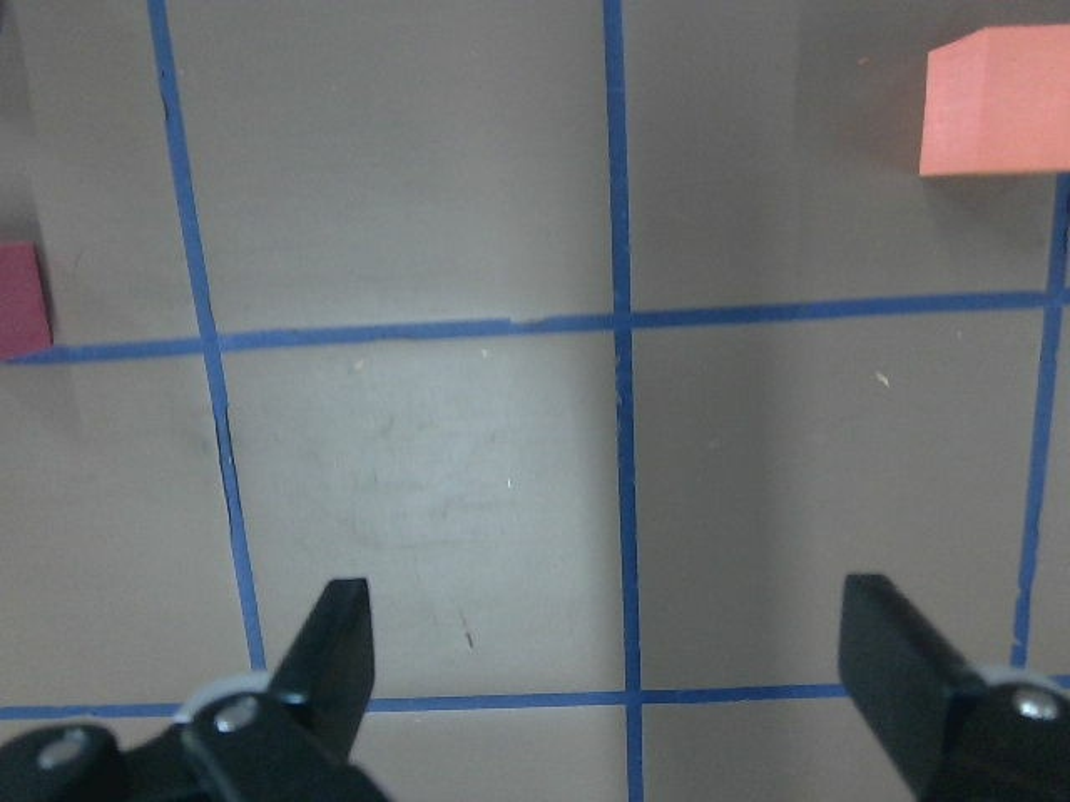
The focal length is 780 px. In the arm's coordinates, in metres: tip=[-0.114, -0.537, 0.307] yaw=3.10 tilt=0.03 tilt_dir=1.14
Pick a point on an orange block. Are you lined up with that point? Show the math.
Orange block: pixel (997, 87)
Going straight down, the gripper lands at: (585, 349)
Error right in the image ≈ 0.187 m
Error up in the image ≈ 0.129 m
Image right, in the arm's axes = (cos(yaw), sin(yaw)) = (cos(3.10), sin(3.10)) = (-0.999, 0.042)
Image up, in the arm's axes = (-sin(yaw), cos(yaw)) = (-0.042, -0.999)
Move = error right × image right + error up × image up = 0.187 × (-0.999, 0.042) + 0.129 × (-0.042, -0.999) = (-0.192, -0.121) m
Target = tip + move = (-0.114, -0.537) + (-0.192, -0.121) = (-0.306, -0.658) m
Length of the move = √((-0.192)² + (-0.121)²) = 0.227 m
Lined up (within 0.02 m)? 0.227 ≥ 0.02, so no
